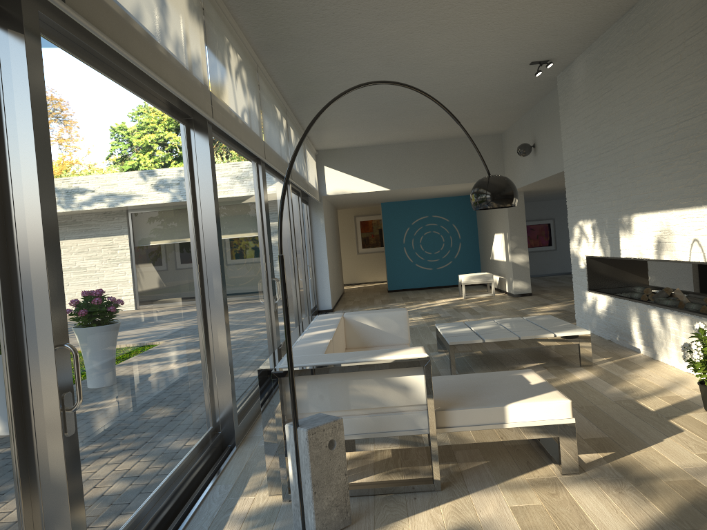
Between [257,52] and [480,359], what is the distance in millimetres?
3595

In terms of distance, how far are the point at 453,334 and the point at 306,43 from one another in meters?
2.98

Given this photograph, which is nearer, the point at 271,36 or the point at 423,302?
the point at 271,36

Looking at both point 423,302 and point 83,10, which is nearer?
point 83,10

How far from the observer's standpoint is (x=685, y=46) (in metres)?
4.45

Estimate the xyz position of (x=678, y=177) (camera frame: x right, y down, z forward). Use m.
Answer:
(2.50, -0.61, 4.71)

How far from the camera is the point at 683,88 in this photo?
178 inches

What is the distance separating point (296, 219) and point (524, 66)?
12.7ft

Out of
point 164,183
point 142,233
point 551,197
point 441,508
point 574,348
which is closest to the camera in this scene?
point 441,508

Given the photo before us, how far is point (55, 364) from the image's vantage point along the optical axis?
201 cm

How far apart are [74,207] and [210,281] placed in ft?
5.29

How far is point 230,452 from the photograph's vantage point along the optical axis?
3.77 metres

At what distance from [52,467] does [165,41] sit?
2.06 m

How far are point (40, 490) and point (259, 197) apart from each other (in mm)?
3880

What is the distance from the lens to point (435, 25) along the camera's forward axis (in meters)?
5.29

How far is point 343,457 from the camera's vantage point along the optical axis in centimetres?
266

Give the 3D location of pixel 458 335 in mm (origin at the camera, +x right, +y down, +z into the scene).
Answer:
(974, 726, 5700)

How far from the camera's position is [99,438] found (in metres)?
2.35

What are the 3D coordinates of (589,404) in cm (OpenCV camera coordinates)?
(161, 101, 419)

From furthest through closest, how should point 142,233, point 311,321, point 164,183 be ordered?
point 311,321
point 164,183
point 142,233

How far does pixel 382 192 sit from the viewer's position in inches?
466

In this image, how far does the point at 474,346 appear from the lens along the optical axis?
17.5ft
